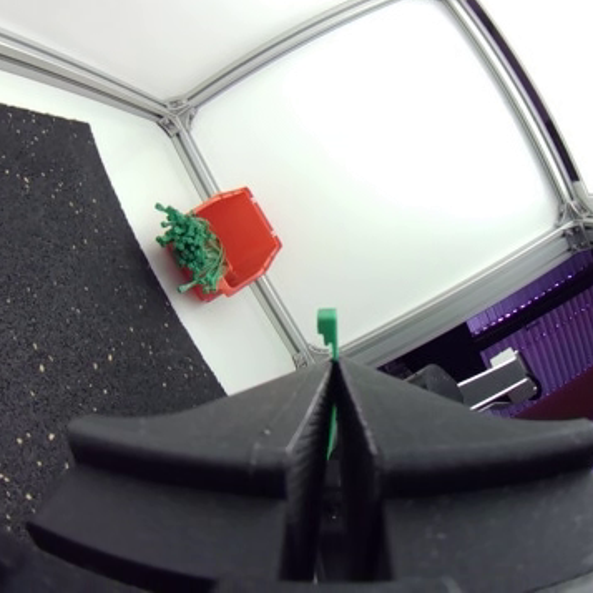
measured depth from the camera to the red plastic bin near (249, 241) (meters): 0.752
